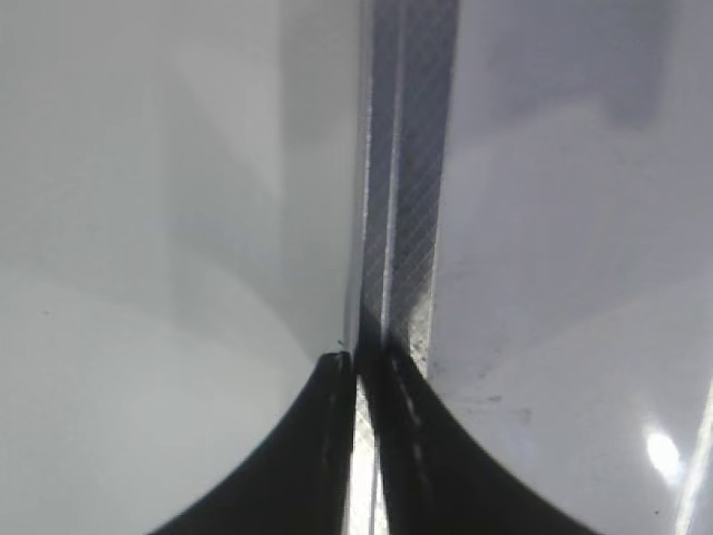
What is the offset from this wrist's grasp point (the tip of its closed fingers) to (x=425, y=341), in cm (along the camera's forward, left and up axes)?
(1.0, -1.4, 1.3)

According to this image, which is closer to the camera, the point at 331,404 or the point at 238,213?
the point at 331,404

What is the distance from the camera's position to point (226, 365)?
0.129 metres

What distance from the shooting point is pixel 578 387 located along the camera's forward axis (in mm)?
139

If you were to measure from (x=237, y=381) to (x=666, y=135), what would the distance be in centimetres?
11.3

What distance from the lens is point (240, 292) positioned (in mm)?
124

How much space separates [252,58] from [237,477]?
78 mm

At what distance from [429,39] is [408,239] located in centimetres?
4.2

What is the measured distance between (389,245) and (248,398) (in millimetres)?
50

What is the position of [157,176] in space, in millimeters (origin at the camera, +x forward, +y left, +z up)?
(115, 42, 15)

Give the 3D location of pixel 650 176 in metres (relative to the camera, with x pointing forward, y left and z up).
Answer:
(0.127, -0.067, 0.017)

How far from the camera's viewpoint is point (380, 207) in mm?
122

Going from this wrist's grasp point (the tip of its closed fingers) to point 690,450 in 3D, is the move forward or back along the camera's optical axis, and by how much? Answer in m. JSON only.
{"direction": "forward", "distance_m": 0.031}

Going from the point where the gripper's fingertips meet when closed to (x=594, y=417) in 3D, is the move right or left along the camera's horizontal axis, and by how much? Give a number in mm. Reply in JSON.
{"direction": "right", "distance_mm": 58}

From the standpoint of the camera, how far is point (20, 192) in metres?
0.114

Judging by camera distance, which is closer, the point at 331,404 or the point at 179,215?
the point at 331,404

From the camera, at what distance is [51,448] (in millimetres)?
132

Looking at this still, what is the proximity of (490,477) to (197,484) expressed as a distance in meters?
0.092

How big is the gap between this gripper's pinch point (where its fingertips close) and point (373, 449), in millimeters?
18

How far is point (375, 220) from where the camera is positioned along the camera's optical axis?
123 mm

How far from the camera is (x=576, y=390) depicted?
0.456 feet

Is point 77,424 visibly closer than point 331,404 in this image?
No

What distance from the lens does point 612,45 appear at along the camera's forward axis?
116mm

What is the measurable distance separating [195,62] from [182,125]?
0.50 inches

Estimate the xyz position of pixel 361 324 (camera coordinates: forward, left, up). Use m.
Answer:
(0.128, -0.001, -0.018)
